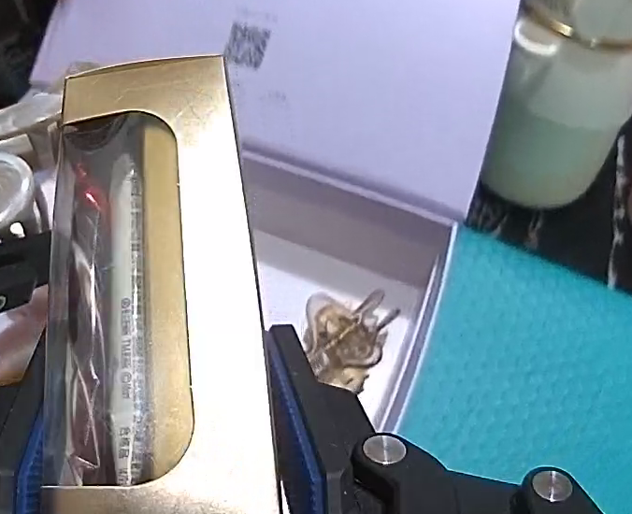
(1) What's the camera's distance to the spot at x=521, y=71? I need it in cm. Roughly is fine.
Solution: About 25 centimeters
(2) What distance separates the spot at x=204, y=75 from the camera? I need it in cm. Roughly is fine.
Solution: About 11 centimeters
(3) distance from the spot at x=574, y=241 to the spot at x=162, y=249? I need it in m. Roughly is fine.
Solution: About 0.29 meters
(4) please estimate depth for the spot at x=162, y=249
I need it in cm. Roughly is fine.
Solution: About 10 centimeters
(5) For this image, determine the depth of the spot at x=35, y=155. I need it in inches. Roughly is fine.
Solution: About 7 inches
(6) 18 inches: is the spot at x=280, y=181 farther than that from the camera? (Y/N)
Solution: N
